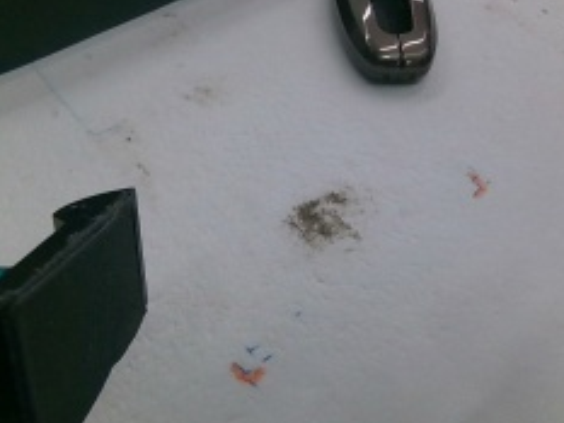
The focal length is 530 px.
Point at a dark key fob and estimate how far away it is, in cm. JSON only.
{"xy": [383, 6], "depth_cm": 22.1}
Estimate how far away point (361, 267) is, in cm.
16.2
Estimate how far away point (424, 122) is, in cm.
20.2
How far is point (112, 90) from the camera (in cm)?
20.6
